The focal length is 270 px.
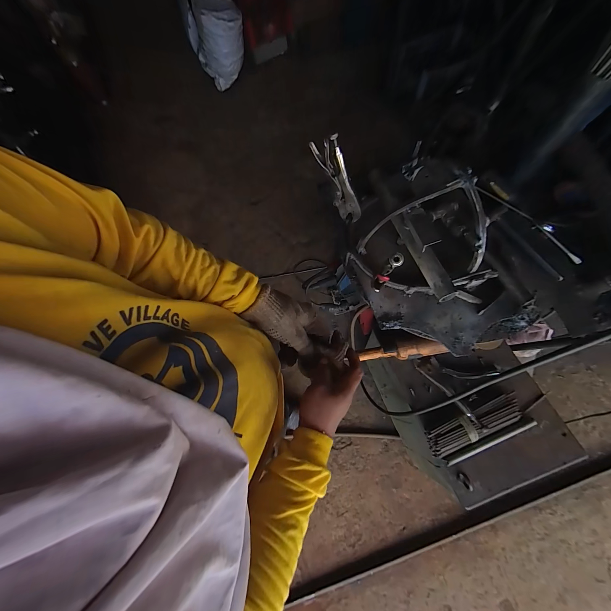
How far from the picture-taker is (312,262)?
1431 millimetres

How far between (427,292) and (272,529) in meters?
0.41

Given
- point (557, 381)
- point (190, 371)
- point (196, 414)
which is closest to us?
point (196, 414)

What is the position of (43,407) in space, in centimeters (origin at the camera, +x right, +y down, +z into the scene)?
(-12.4, 4.8, 12.5)

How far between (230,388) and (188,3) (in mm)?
2667

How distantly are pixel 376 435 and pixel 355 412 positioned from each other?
0.12 meters

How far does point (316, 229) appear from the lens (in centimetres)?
149.9

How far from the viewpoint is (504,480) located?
63.3 centimetres

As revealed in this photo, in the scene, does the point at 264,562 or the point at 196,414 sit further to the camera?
the point at 264,562

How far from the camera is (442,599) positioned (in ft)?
3.11

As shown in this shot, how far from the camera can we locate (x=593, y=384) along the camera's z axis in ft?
3.77

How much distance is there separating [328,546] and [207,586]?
1112mm

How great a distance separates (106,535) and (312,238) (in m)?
1.45

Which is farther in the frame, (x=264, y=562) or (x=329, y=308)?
(x=329, y=308)

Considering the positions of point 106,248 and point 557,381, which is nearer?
point 106,248

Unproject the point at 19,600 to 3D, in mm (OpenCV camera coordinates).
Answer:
(-117, 121, 109)

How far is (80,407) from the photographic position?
0.14 meters

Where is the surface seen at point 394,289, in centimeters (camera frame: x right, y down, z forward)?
(16.0, -2.9, 47.9)

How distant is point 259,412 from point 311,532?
41.73 inches

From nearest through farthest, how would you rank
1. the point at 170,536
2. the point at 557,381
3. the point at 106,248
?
1. the point at 170,536
2. the point at 106,248
3. the point at 557,381

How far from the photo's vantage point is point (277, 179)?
5.693 feet

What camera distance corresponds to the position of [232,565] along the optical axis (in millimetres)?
203

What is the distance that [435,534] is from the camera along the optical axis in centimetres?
99.3
